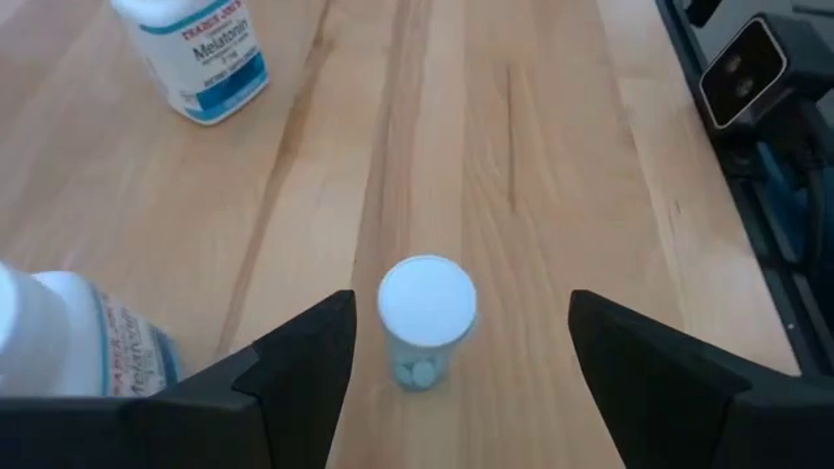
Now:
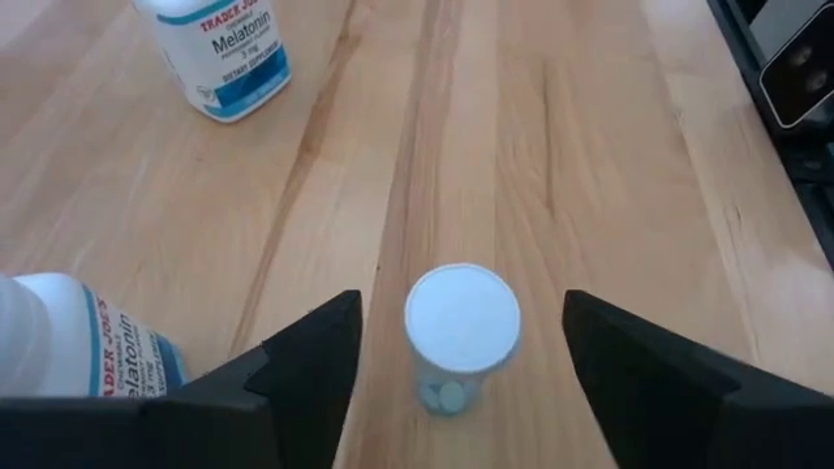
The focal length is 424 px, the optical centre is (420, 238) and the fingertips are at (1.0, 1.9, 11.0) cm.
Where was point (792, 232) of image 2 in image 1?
[723, 222]
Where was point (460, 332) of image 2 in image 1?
[425, 314]
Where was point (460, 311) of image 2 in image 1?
[425, 296]
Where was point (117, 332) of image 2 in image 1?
[121, 324]
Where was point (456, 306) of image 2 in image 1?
[422, 292]
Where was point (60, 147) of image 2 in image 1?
[46, 148]
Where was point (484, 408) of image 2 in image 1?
[452, 383]
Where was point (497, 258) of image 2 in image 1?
[463, 249]
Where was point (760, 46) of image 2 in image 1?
[703, 51]
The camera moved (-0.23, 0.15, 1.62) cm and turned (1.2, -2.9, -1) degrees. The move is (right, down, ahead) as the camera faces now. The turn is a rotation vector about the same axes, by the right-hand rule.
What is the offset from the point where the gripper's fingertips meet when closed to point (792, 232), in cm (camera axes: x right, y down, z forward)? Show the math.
Match in image 1: (723, 222)
Lens distortion: small
Without the rotation = (723, 222) rotated by (-1.2, 2.9, 1) degrees = (757, 236)
Shift in x = 757 - 792 = -35 px
Pixels from centre = 757 - 420 = 337 px
Depth = (focal length × move right - pixels from centre × move ahead) / shift = (424 × (-0.23) - 337 × 1.62) / (-35) = (-97.52 - 545.94) / (-35) = -643.46 / (-35) = 18.4 cm
Right of the camera ≈ 16.4 cm
Down from the camera ≈ -0.3 cm
From the fingertips = (right, down, depth) - fingertips = (16.4, -0.3, 18.4) - (1.0, 1.9, 11.0) = (15.4, -2.2, 7.4) cm
Would closing now pinch that exact spot? no
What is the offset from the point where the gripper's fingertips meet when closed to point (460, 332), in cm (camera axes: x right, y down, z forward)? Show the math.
Match in image 1: (425, 314)
Lens distortion: small
Without the rotation = (425, 314) rotated by (-1.2, 2.9, 1) degrees = (445, 324)
Shift in x = 445 - 460 = -15 px
Pixels from centre = 445 - 420 = 25 px
Depth = (focal length × move right - pixels from centre × move ahead) / shift = (424 × (-0.23) - 25 × 1.62) / (-15) = (-97.52 - 40.5) / (-15) = -138.02 / (-15) = 9.2 cm
Right of the camera = (x - centre x) × depth / focal length = (460 - 420) × 9.2 / 424 = 0.9 cm
Down from the camera = (y - centre y) × depth / focal length = (332 - 238) × 9.2 / 424 = 2.0 cm
From the fingertips = (right, down, depth) - fingertips = (0.9, 2.0, 9.2) - (1.0, 1.9, 11.0) = (-0.1, 0.1, -1.8) cm
Would closing now pinch that exact spot? yes
